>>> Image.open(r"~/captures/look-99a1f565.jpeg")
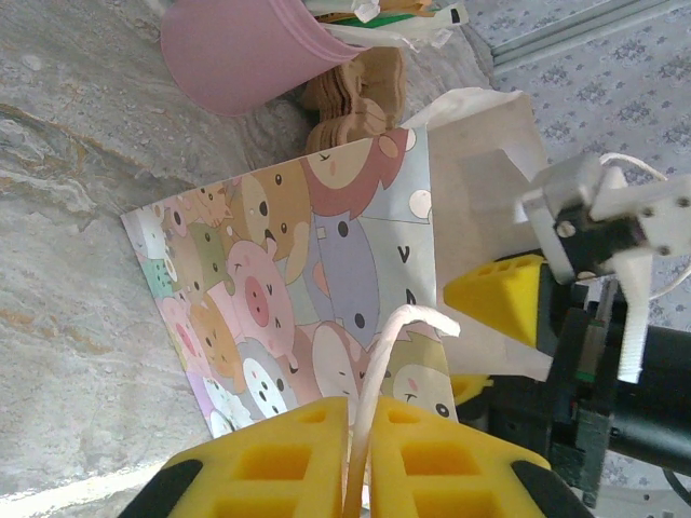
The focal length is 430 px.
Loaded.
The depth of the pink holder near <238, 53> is 30.7 centimeters.
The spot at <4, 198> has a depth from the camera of 26.8 centimeters.
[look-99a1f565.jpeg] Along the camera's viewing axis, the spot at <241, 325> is 23.9 centimeters out.
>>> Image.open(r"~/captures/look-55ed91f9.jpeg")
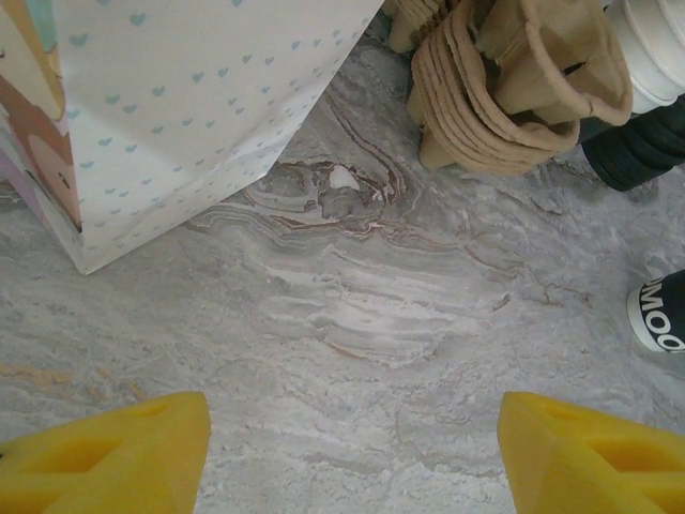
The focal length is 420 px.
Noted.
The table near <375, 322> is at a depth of 25.4 centimeters.
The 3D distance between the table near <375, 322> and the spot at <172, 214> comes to 12.9 centimeters.
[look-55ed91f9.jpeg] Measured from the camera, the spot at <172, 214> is 19.5 centimeters away.
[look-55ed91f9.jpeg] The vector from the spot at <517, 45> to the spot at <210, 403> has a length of 24.5 centimeters.
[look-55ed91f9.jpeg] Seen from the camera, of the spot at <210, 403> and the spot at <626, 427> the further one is the spot at <210, 403>.
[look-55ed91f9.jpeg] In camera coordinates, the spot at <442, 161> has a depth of 30.4 centimeters.
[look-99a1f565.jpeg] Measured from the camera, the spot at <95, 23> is 31.4 centimeters away.
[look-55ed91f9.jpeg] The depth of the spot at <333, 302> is 24.5 centimeters.
